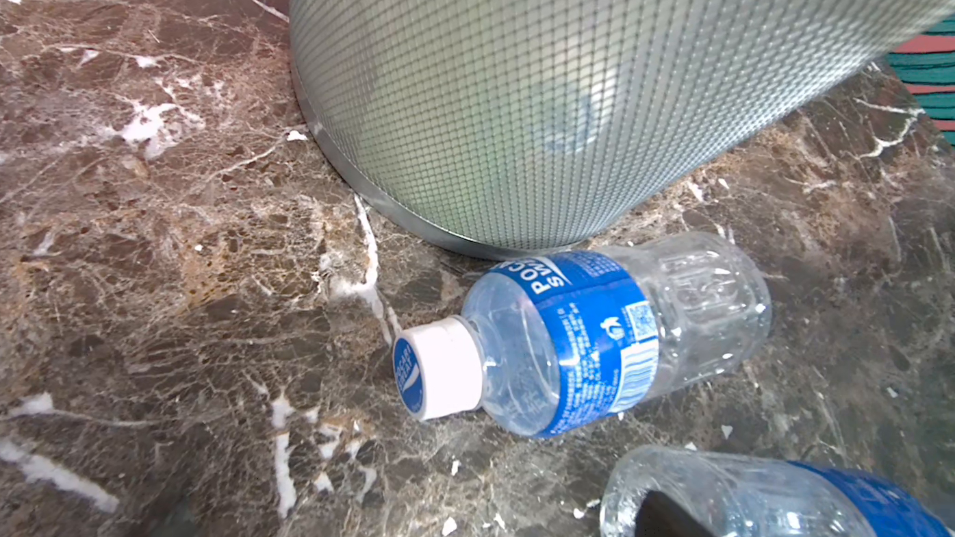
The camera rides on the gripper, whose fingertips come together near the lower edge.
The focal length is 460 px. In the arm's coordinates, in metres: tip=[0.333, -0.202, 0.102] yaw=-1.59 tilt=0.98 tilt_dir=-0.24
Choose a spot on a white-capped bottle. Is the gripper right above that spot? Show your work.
White-capped bottle: pixel (585, 340)
Going straight down, the gripper lands at: (330, 516)
Gap right in the picture ≈ 0.070 m
Gap up in the picture ≈ 0.048 m
Picture right, in the arm's axes = (cos(yaw), sin(yaw)) = (cos(-1.59), sin(-1.59)) = (-0.019, -1.000)
Picture up, in the arm's axes = (-sin(yaw), cos(yaw)) = (1.000, -0.019)
Move = gap right · picture right + gap up · picture up = 0.070 · (-0.019, -1.000) + 0.048 · (1.000, -0.019) = (0.047, -0.071) m
New position = tip + move = (0.333, -0.202) + (0.047, -0.071) = (0.380, -0.273) m
Length of the move = √(0.047² + (-0.071)²) = 0.085 m
Lined up (within 0.02 m)? 0.085 ≥ 0.02, so no
